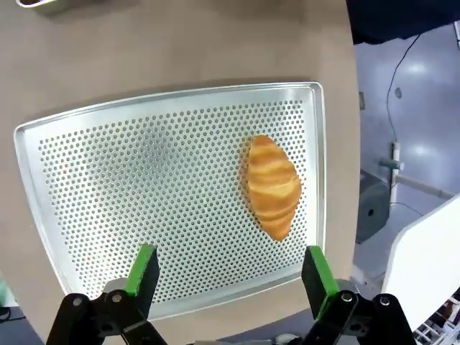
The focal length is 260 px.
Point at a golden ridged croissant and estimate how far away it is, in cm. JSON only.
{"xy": [274, 181], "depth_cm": 30.4}
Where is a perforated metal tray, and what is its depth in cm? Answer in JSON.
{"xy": [123, 174], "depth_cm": 29.2}
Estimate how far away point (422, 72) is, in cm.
158.5
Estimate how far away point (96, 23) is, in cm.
24.0
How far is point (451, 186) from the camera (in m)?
2.06
